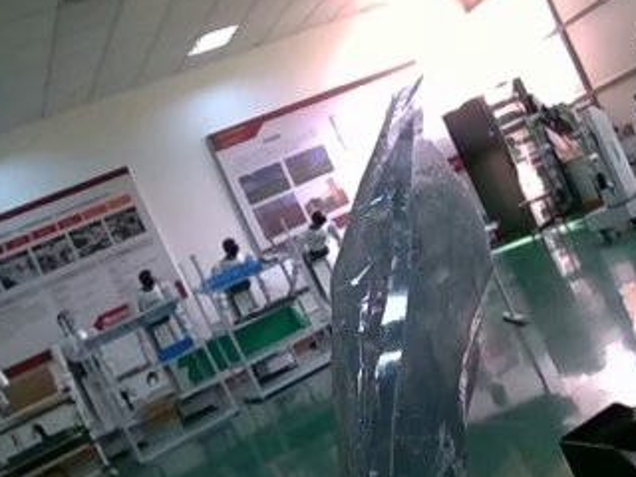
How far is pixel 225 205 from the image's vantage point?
28.292ft

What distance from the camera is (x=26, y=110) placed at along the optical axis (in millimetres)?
7880

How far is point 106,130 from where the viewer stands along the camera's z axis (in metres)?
8.44

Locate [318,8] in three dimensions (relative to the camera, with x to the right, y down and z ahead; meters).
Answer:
(0.011, -2.537, 8.749)

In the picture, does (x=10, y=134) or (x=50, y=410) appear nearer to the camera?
(x=50, y=410)

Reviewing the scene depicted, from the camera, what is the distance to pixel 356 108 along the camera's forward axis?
9.22 m

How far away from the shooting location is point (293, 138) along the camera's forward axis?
29.324ft

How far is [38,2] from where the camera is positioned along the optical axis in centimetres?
599.0

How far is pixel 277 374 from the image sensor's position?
7377 mm

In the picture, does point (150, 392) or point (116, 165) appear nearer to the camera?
point (150, 392)

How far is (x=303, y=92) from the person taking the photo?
910.6 cm

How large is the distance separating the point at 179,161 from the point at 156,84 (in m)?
0.93

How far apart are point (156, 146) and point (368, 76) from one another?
104.91 inches

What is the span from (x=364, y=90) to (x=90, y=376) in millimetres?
4557

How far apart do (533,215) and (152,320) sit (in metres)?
3.89

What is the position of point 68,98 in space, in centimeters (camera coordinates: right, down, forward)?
(-256.0, -143.4, 807.1)

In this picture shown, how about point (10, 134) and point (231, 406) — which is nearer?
point (231, 406)
